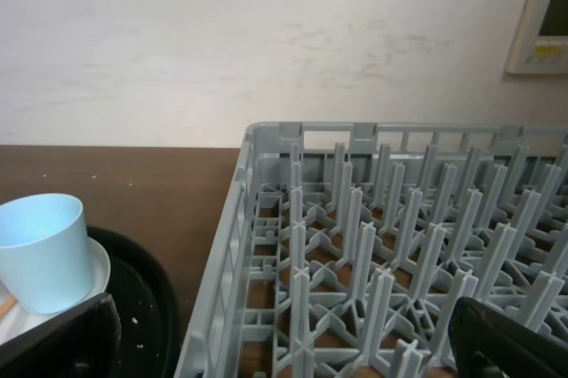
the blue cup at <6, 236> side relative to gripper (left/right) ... Left
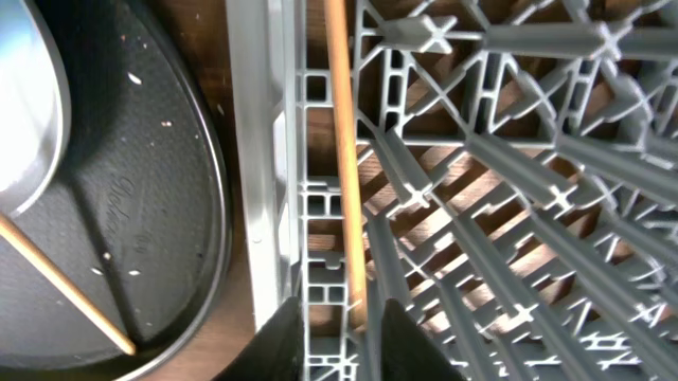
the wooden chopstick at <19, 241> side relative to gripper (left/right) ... Left
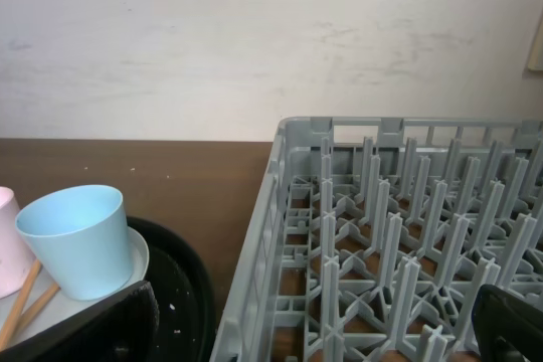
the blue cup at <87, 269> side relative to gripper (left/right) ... Left
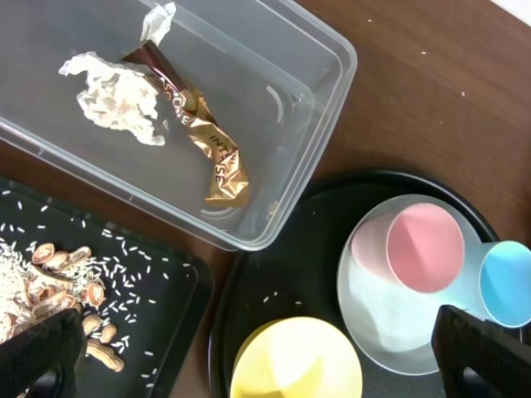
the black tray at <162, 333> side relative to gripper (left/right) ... Left
